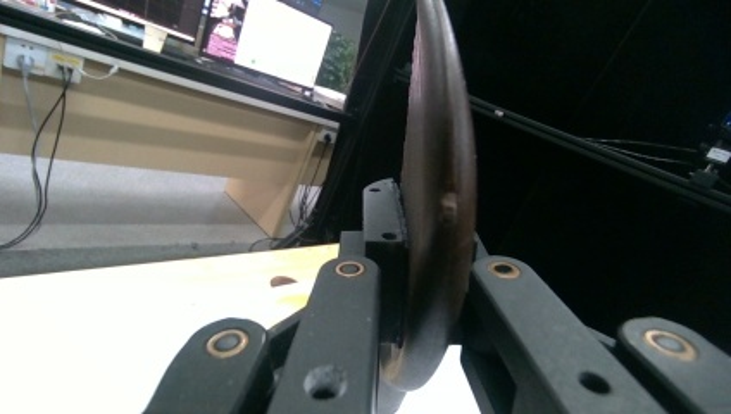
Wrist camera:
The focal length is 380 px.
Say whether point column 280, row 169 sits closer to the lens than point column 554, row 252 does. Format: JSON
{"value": false}

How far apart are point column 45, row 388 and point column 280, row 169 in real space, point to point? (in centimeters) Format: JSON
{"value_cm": 168}

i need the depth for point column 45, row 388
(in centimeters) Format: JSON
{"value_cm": 25}

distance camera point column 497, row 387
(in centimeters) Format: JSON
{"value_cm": 7}

